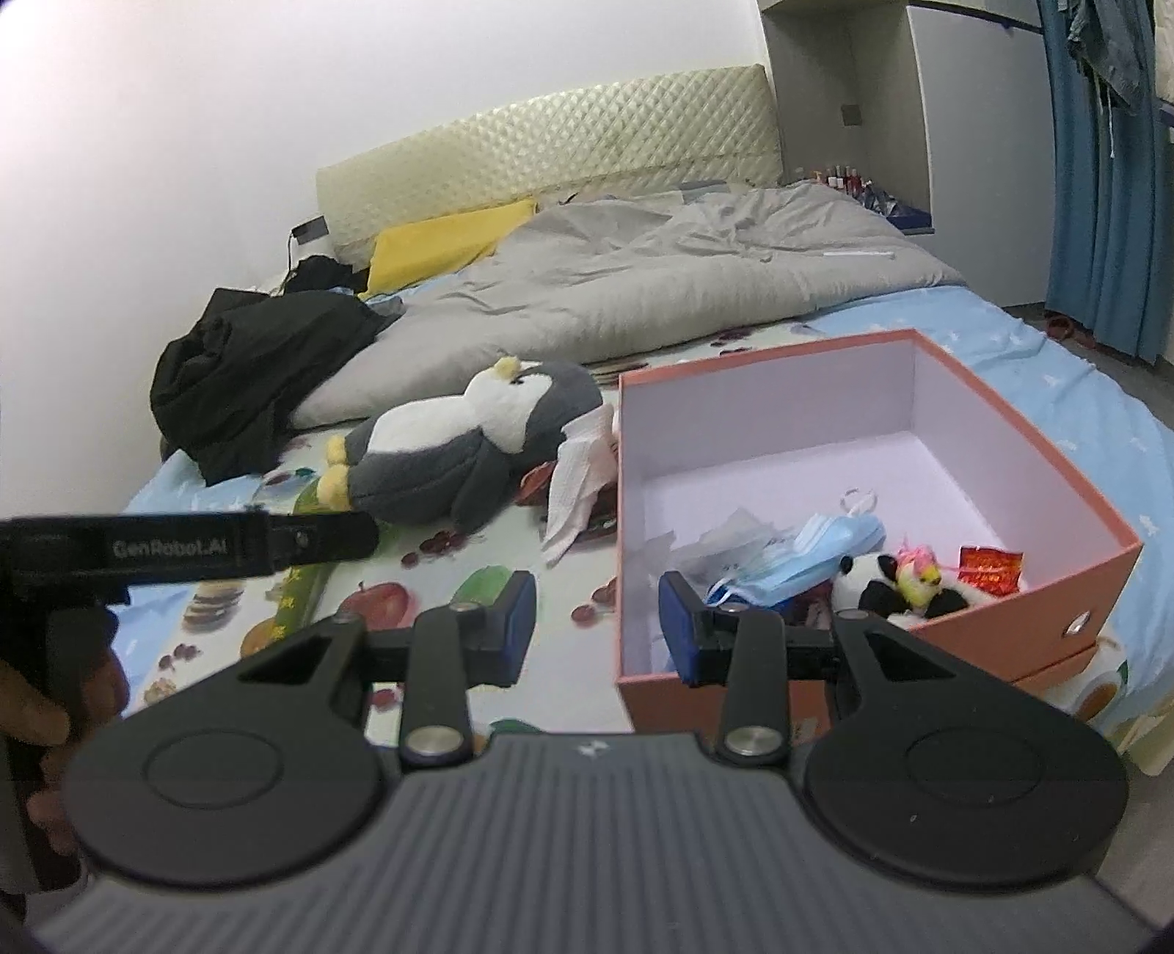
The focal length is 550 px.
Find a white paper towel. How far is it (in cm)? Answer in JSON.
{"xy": [585, 468], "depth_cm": 51.2}
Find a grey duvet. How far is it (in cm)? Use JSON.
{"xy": [601, 279], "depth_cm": 90.6}
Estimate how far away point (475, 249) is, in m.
1.696
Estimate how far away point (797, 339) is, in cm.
75.5
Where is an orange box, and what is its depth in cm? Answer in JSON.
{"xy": [772, 432], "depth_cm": 53.0}
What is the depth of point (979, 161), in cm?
140.6
